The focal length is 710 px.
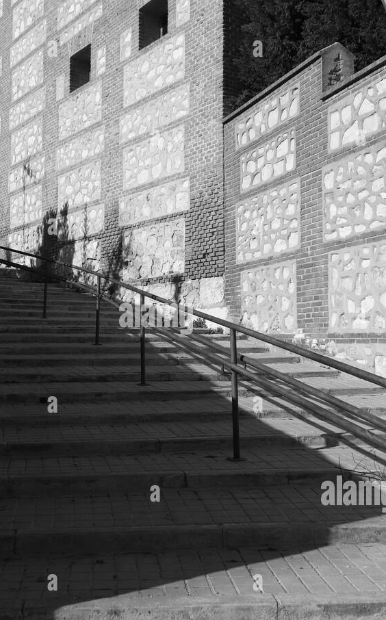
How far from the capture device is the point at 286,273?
9666mm

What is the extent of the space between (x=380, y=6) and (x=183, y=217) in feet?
14.3

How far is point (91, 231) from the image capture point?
47.1 ft

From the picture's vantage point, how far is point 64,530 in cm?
409

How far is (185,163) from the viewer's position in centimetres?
1194

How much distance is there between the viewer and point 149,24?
13535 millimetres

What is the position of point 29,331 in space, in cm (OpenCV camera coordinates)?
(-221, 29, 946)

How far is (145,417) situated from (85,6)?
451 inches

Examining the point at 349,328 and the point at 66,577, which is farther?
the point at 349,328

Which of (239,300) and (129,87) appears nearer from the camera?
(239,300)

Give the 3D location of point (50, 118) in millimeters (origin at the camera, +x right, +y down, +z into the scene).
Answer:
(-3213, -4327, 16113)

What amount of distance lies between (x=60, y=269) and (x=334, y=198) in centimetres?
823

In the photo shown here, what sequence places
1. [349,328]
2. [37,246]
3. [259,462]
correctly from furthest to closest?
[37,246]
[349,328]
[259,462]

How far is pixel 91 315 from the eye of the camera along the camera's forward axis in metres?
11.0

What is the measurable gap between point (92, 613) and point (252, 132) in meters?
8.34

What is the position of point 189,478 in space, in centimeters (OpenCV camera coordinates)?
(-2, 120, 502)

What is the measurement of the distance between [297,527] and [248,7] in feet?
28.5

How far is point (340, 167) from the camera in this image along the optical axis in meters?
8.65

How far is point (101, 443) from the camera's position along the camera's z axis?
5.61 meters

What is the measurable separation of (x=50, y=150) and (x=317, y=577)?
1378 cm

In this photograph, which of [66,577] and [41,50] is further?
[41,50]

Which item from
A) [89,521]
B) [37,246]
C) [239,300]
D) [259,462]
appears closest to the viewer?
[89,521]

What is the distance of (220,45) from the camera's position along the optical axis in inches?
449
